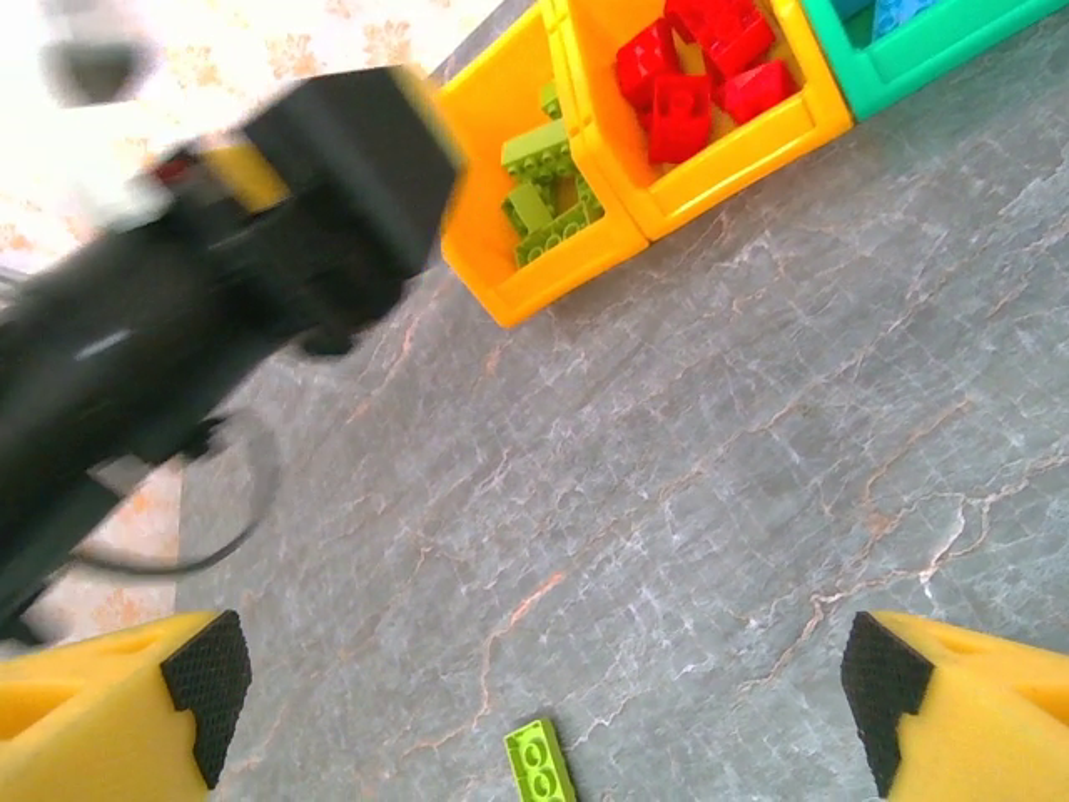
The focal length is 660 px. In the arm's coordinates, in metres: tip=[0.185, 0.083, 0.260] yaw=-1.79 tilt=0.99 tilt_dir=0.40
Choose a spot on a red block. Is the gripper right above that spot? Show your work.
Red block: at (680, 126)
Going straight down, the gripper lands at: (937, 608)
Offset right in the picture ≈ -0.085 m
Offset up in the picture ≈ 0.272 m
Picture right, in the arm's axes = (cos(yaw), sin(yaw)) = (cos(-1.79), sin(-1.79)) = (-0.217, -0.976)
Picture up, in the arm's axes = (-sin(yaw), cos(yaw)) = (0.976, -0.217)
Move = offset right * picture right + offset up * picture up = -0.085 * (-0.217, -0.976) + 0.272 * (0.976, -0.217) = (0.284, 0.024) m
Target = tip + move = (0.185, 0.083) + (0.284, 0.024) = (0.469, 0.107) m
Length of the move = sqrt(0.284^2 + 0.024^2) = 0.285 m
Lined up (within 0.02 m)? 0.285 >= 0.02, so no
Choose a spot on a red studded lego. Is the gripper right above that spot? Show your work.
Red studded lego: at (752, 92)
Going straight down, the gripper lands at: (937, 608)
Offset right in the picture ≈ -0.039 m
Offset up in the picture ≈ 0.266 m
Picture right, in the arm's axes = (cos(yaw), sin(yaw)) = (cos(-1.79), sin(-1.79)) = (-0.217, -0.976)
Picture up, in the arm's axes = (-sin(yaw), cos(yaw)) = (0.976, -0.217)
Move = offset right * picture right + offset up * picture up = -0.039 * (-0.217, -0.976) + 0.266 * (0.976, -0.217) = (0.268, -0.020) m
Target = tip + move = (0.185, 0.083) + (0.268, -0.020) = (0.453, 0.063) m
Length of the move = sqrt(0.268^2 + (-0.020)^2) = 0.269 m
Lined up (within 0.02 m)? 0.269 >= 0.02, so no
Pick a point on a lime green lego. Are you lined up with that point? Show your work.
Lime green lego: at (537, 759)
Going straight down, the gripper lands at: (937, 608)
Offset right in the picture ≈ -0.218 m
Offset up in the picture ≈ -0.085 m
Picture right, in the arm's axes = (cos(yaw), sin(yaw)) = (cos(-1.79), sin(-1.79)) = (-0.217, -0.976)
Picture up, in the arm's axes = (-sin(yaw), cos(yaw)) = (0.976, -0.217)
Move = offset right * picture right + offset up * picture up = -0.218 * (-0.217, -0.976) + (-0.085) * (0.976, -0.217) = (-0.036, 0.231) m
Target = tip + move = (0.185, 0.083) + (-0.036, 0.231) = (0.149, 0.314) m
Length of the move = sqrt((-0.036)^2 + 0.231^2) = 0.234 m
Lined up (within 0.02 m)? 0.234 >= 0.02, so no
